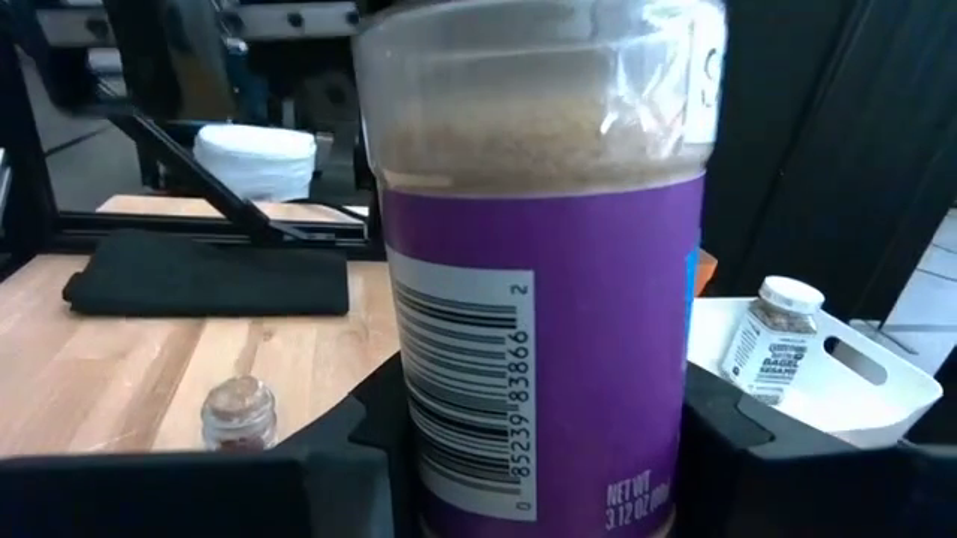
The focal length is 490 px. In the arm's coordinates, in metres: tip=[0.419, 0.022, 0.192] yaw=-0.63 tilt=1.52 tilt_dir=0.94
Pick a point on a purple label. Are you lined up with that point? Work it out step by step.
Purple label: pixel (540, 283)
Where the gripper would land if lowered vertically: below the image
Error right in the image ≈ -0.007 m
Error up in the image ≈ -0.040 m (as if seen from straight overhead; perspective puts the point's pixel above the landing spot)
Image right, in the arm's axes = (cos(yaw), sin(yaw)) = (cos(-0.63), sin(-0.63)) = (0.808, -0.589)
Image up, in the arm's axes = (-sin(yaw), cos(yaw)) = (0.589, 0.808)
Move = error right × image right + error up × image up = -0.007 × (0.808, -0.589) + (-0.040) × (0.589, 0.808) = (-0.029, -0.028) m
Goal = tip + move = (0.419, 0.022) + (-0.029, -0.028) = (0.390, -0.006) m
Distance to move = √((-0.029)² + (-0.028)²) = 0.040 m
Lined up (within 0.02 m)? 0.040 ≥ 0.02, so no
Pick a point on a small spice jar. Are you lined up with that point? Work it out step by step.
Small spice jar: pixel (775, 335)
Where the gripper would land if lowered vertically: below the image
Error right in the image ≈ 0.243 m
Error up in the image ≈ 0.251 m
Image right, in the arm's axes = (cos(yaw), sin(yaw)) = (cos(-0.63), sin(-0.63)) = (0.808, -0.589)
Image up, in the arm's axes = (-sin(yaw), cos(yaw)) = (0.589, 0.808)
Move = error right × image right + error up × image up = 0.243 × (0.808, -0.589) + 0.251 × (0.589, 0.808) = (0.344, 0.060) m
Goal = tip + move = (0.419, 0.022) + (0.344, 0.060) = (0.763, 0.082) m
Distance to move = √(0.344² + 0.060²) = 0.349 m
Lined up (within 0.02 m)? 0.349 ≥ 0.02, so no
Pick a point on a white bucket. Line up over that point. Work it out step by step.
White bucket: pixel (859, 395)
Where the gripper would land if lowered vertically: below the image
Error right in the image ≈ 0.320 m
Error up in the image ≈ 0.236 m
Image right, in the arm's axes = (cos(yaw), sin(yaw)) = (cos(-0.63), sin(-0.63)) = (0.808, -0.589)
Image up, in the arm's axes = (-sin(yaw), cos(yaw)) = (0.589, 0.808)
Move = error right × image right + error up × image up = 0.320 × (0.808, -0.589) + 0.236 × (0.589, 0.808) = (0.398, 0.002) m
Goal = tip + move = (0.419, 0.022) + (0.398, 0.002) = (0.817, 0.024) m
Distance to move = √(0.398² + 0.002²) = 0.398 m
Already lined up (within 0.02 m)? 0.398 ≥ 0.02, so no
